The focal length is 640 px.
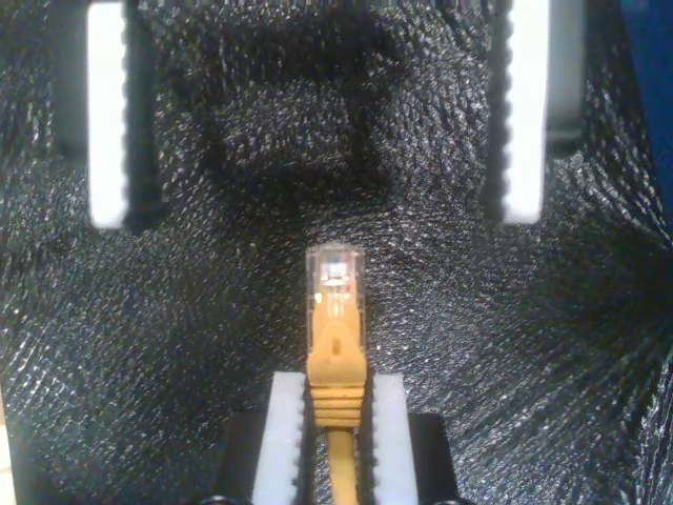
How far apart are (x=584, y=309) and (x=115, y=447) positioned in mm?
362

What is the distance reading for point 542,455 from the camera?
47.2cm

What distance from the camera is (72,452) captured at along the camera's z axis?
0.47 metres

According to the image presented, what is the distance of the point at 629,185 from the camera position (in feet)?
1.63

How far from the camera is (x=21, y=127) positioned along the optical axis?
0.48 metres

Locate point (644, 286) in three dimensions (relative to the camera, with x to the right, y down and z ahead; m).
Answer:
(0.227, 0.027, 0.489)

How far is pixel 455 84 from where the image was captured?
1.617 feet

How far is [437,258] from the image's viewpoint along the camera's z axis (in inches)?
19.15

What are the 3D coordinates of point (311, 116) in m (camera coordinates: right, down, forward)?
(-0.025, -0.103, 0.491)

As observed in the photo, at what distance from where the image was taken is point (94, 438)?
1.552ft

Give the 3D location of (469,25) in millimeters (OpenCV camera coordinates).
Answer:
(96, -173, 495)

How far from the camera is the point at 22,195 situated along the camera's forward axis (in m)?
0.48

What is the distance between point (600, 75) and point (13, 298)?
0.48 m

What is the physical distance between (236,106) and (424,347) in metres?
0.23

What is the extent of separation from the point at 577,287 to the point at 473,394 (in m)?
0.11

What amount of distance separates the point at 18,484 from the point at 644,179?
52.1 cm

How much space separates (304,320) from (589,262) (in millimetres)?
221

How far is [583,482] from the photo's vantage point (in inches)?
18.47
